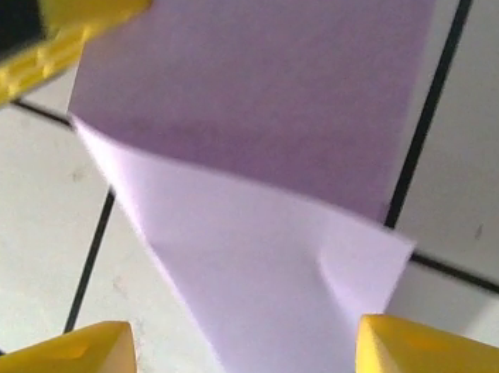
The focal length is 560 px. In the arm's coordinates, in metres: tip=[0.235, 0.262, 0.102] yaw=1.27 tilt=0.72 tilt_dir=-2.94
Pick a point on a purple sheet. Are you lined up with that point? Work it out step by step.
Purple sheet: pixel (273, 24)
Spot straight below the gripper: (344, 296)
Gap right in the image: about -0.013 m
Gap up in the image: about 0.078 m
Image right, in the arm's axes = (cos(yaw), sin(yaw)) = (cos(1.27), sin(1.27)) = (0.296, 0.955)
Image up, in the arm's axes = (-sin(yaw), cos(yaw)) = (-0.955, 0.296)
Move = gap right * image right + gap up * image up = -0.013 * (0.296, 0.955) + 0.078 * (-0.955, 0.296) = (-0.078, 0.011) m
Goal = tip + move = (0.235, 0.262) + (-0.078, 0.011) = (0.157, 0.273) m
Distance to move = sqrt((-0.078)^2 + 0.011^2) = 0.079 m
Lined up (within 0.02 m)? 0.079 >= 0.02, so no
